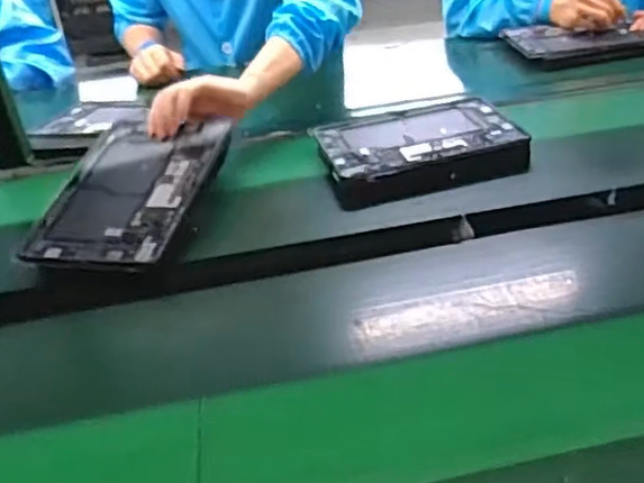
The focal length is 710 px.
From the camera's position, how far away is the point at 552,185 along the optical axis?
0.864 m

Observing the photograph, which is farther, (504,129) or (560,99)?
(560,99)

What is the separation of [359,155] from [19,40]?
0.795 m

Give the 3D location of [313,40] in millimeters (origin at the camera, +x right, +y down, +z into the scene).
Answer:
(-12, -286, 1017)

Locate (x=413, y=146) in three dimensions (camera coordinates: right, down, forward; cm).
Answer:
(11.7, -12.2, 90.5)

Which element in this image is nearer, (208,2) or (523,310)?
(523,310)

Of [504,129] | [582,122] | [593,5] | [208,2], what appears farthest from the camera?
[208,2]

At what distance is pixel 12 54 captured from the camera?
133.2 cm

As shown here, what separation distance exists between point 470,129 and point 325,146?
19.4 cm

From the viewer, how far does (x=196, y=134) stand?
91.7cm

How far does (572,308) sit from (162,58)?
0.876 m

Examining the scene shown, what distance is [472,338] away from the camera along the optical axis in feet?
2.077

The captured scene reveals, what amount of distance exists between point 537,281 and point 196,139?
0.467 metres

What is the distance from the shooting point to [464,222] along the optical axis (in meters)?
0.777

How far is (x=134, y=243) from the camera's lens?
2.574ft

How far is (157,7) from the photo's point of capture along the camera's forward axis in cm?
142.0

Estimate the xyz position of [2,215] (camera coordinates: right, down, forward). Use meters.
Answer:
(-0.482, -0.040, 1.126)

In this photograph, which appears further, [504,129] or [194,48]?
[194,48]

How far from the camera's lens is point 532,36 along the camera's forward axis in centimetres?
120.2

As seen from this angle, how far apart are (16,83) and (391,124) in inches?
28.64

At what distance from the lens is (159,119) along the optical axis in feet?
2.971

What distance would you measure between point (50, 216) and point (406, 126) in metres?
0.462

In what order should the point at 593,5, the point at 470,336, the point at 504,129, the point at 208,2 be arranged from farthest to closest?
the point at 208,2 → the point at 593,5 → the point at 504,129 → the point at 470,336
